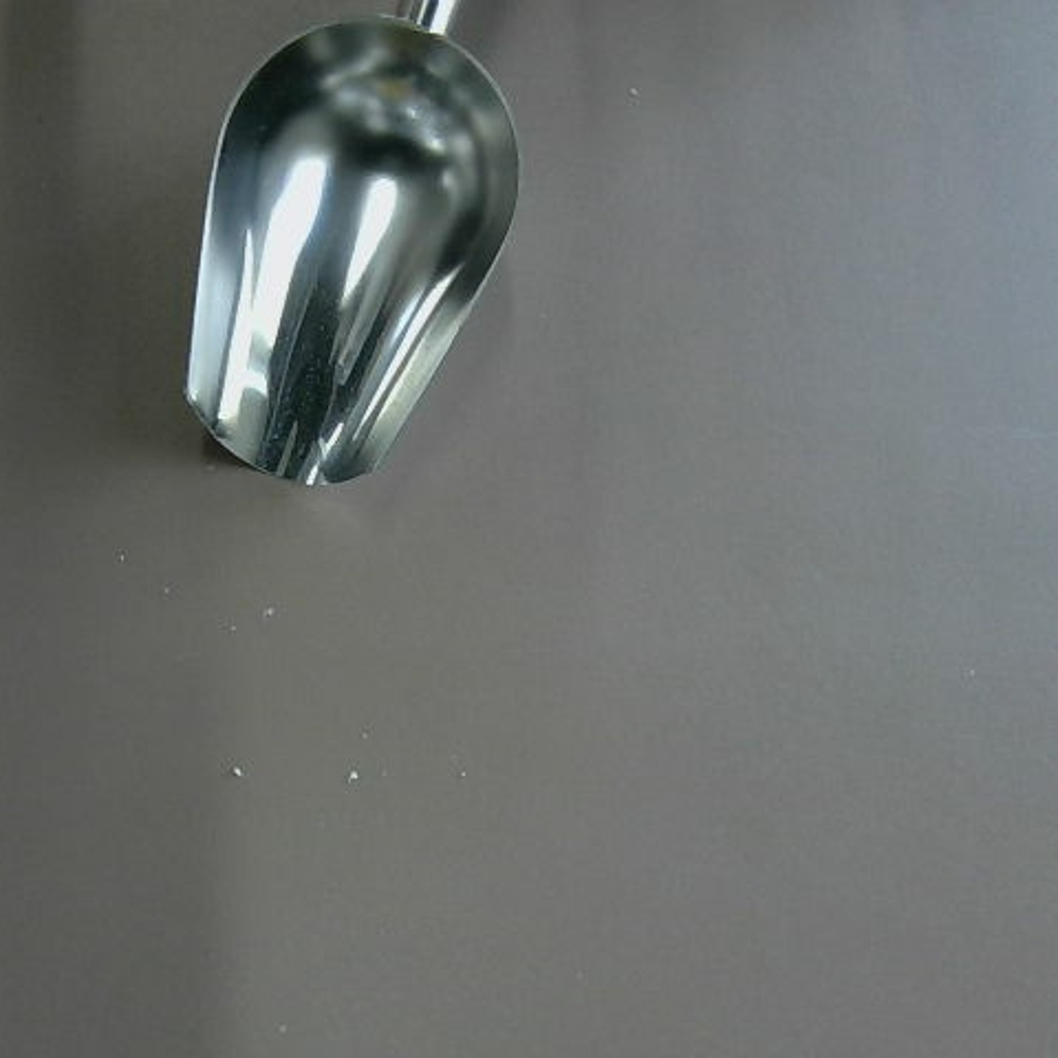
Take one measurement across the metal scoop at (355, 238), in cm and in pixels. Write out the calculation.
Actual size ≈ 9.4 cm
Edge pixels: (203, 217), (496, 259)
Apparent size = √((496 − 203)² + (259 − 217)²) = 296 px
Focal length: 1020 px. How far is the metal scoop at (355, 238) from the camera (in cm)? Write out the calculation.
Depth = focal length × actual size ÷ apparent size = 1020 × 9.4 ÷ 296 = 32.4 cm
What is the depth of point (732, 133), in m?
0.364
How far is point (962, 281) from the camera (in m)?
0.365
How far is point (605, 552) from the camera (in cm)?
35.4
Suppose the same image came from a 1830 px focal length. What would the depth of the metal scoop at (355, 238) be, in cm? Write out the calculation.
Depth = focal length × actual size ÷ apparent size = 1830 × 9.4 ÷ 296 = 58.1 cm
